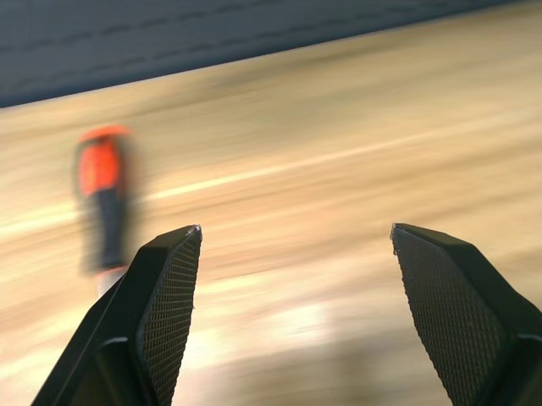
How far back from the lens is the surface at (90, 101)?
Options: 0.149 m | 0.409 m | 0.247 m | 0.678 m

0.247 m

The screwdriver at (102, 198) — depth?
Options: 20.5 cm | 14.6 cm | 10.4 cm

20.5 cm

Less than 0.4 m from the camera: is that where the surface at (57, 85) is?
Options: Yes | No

Yes

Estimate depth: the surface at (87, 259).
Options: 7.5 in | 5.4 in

7.5 in

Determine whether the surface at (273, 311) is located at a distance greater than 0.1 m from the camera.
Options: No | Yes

Yes

